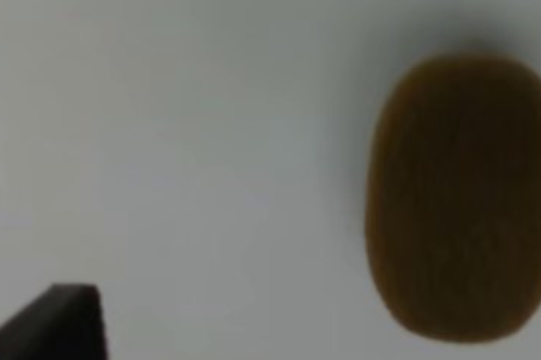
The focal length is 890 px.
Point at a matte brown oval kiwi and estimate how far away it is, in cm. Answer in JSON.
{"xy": [472, 165], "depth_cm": 23.5}
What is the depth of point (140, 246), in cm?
27.2
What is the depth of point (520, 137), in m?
0.24
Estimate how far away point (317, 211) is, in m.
0.27
